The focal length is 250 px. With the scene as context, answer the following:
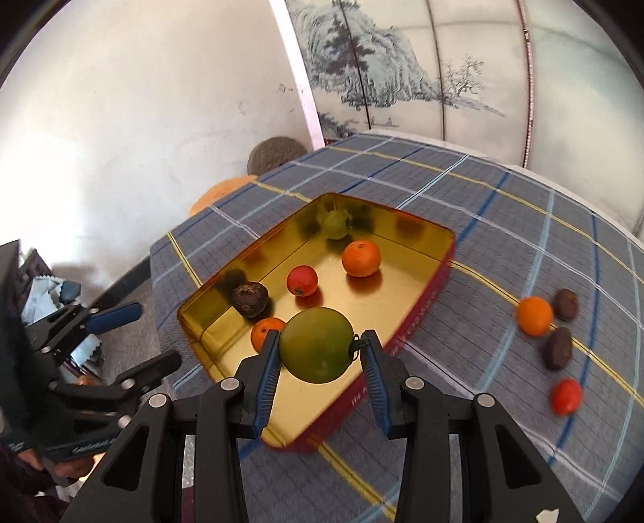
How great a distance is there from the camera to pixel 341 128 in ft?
4.802

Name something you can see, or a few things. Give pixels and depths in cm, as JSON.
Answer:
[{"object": "tin", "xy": [423, 305], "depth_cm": 18.5}, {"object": "green fruit", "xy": [316, 350], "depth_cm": 9.8}]

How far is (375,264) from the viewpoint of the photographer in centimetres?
24.4

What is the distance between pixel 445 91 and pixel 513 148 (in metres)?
0.420

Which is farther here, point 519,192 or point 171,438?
point 519,192

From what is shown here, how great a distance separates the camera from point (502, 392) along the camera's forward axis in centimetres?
14.3

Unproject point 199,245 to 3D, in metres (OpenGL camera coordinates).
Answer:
(-0.205, 0.048, -0.387)

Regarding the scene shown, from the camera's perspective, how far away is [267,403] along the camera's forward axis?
0.074 meters

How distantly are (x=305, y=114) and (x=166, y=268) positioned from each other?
5.616 ft

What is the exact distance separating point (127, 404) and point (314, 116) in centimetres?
191.7

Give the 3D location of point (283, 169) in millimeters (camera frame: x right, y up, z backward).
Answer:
(-84, 243, -538)

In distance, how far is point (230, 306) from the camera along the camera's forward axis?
0.889 ft

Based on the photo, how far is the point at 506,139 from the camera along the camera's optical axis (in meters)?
0.596

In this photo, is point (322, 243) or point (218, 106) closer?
point (322, 243)

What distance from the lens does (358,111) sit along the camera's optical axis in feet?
4.129

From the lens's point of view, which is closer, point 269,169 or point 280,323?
point 280,323

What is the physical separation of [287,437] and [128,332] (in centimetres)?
160.1

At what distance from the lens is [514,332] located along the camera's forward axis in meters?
0.173
